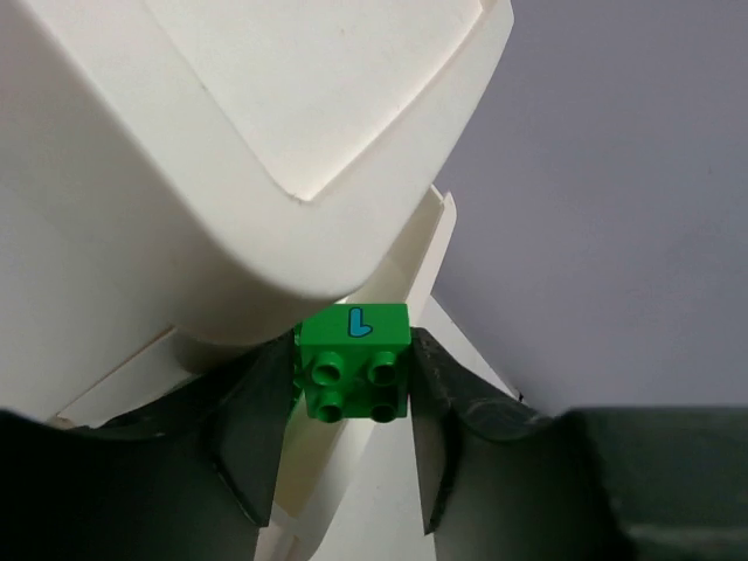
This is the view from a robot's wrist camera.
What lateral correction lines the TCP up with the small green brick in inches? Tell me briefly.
From here, 0.1 inches to the right.

